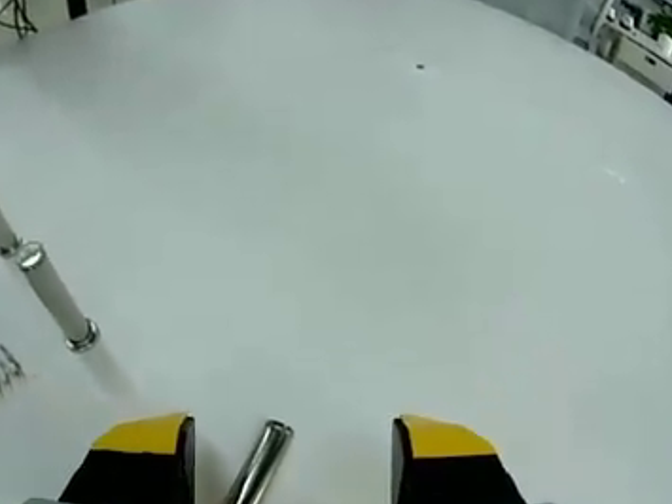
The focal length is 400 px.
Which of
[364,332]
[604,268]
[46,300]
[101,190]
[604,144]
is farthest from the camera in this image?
[604,144]

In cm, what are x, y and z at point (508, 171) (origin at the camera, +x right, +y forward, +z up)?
(13.2, 28.2, 6.0)

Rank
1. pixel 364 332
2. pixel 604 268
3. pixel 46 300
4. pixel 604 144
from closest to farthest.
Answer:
pixel 46 300, pixel 364 332, pixel 604 268, pixel 604 144

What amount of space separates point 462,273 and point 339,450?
0.113 meters

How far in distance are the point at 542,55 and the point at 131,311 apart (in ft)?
2.321

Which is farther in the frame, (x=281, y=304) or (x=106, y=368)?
(x=281, y=304)

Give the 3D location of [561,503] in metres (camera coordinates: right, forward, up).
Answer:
(0.102, 0.128, -0.107)

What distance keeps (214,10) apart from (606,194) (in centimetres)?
53.0

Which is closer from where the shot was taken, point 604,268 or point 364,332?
point 364,332

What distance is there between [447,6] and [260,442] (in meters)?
0.828

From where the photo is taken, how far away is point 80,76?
0.310 meters

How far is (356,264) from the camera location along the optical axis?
0.199m

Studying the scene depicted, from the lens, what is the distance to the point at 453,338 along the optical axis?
17.8 cm

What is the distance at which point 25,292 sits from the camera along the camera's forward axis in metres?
0.154

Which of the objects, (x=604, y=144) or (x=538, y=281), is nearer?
(x=538, y=281)

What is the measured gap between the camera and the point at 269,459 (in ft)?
0.408

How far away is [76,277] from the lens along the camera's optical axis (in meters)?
0.166

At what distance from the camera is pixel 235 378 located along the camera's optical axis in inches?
5.92

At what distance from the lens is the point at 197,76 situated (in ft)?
1.044

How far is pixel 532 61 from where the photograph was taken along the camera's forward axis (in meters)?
0.525

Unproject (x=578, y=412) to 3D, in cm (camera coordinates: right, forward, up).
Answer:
(12.1, 15.9, -7.6)

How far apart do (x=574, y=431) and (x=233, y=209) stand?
21.0 centimetres
